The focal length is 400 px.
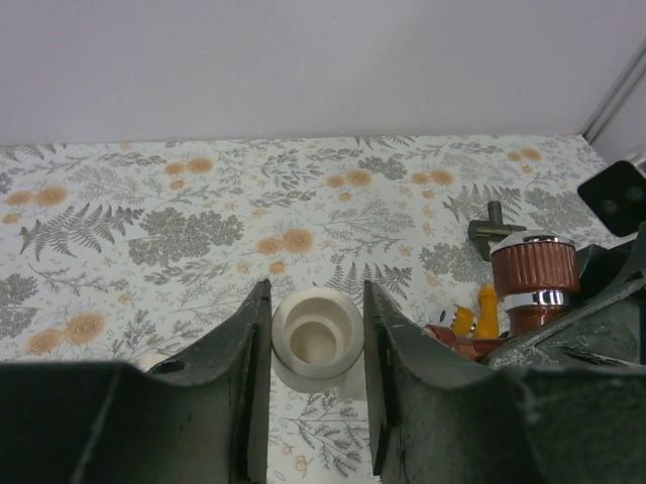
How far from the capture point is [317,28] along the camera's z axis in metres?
0.578

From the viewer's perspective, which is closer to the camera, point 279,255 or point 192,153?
point 279,255

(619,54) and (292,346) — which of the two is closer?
(292,346)

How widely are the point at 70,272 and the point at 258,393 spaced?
0.495 m

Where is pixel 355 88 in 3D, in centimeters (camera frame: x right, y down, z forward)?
(4.5, -26.1, 66.5)

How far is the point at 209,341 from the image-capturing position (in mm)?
92

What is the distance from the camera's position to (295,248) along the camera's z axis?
55.1 cm

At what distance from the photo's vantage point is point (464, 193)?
662 millimetres

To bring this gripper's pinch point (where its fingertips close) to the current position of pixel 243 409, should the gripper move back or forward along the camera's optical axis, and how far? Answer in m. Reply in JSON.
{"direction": "back", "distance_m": 0.067}

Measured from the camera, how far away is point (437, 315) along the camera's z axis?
50.5 centimetres

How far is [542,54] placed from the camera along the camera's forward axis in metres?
0.682

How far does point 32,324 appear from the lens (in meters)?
0.443

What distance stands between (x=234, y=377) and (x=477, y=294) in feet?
1.666

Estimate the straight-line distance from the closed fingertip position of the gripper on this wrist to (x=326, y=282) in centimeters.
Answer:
37.2

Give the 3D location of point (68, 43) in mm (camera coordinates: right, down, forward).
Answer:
(-353, -270, 529)

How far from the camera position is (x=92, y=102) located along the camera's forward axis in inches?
23.54

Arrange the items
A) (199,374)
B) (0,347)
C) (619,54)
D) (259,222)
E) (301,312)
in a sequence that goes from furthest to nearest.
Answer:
(619,54), (259,222), (0,347), (301,312), (199,374)

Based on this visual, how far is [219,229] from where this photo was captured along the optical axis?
55.9cm

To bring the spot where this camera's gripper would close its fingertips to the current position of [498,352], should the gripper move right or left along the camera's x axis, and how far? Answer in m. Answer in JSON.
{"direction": "right", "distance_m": 0.071}

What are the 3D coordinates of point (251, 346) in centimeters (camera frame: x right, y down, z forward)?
(-1.8, 2.4, 9.2)

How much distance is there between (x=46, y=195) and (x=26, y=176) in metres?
0.057

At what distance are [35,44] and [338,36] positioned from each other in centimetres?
41.5

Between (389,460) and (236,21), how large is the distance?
0.599 m

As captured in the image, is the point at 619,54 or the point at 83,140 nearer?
the point at 83,140

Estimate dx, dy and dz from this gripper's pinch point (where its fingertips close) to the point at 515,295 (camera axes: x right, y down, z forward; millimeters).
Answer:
(88, 5, 32)

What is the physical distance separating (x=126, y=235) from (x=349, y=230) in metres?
0.310

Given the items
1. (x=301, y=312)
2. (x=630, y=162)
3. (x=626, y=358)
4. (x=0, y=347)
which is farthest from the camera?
(x=0, y=347)
